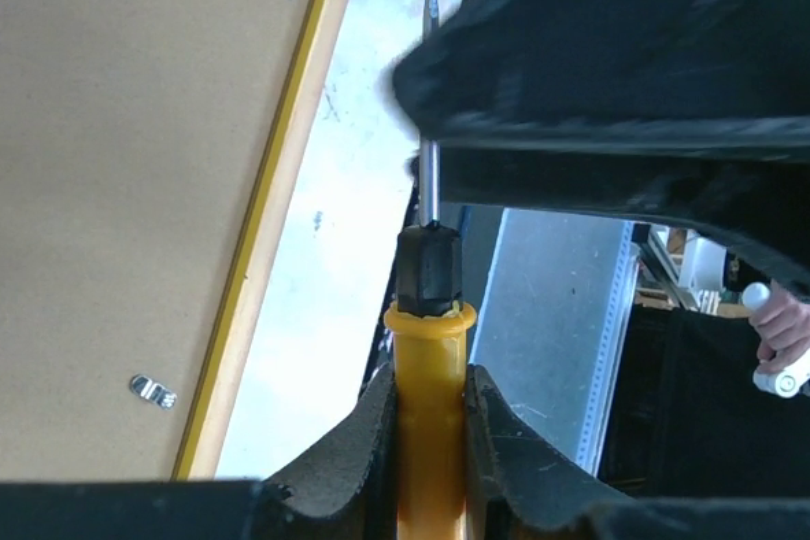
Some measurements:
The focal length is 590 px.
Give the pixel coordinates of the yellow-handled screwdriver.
(432, 442)
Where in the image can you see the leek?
No leek in view.
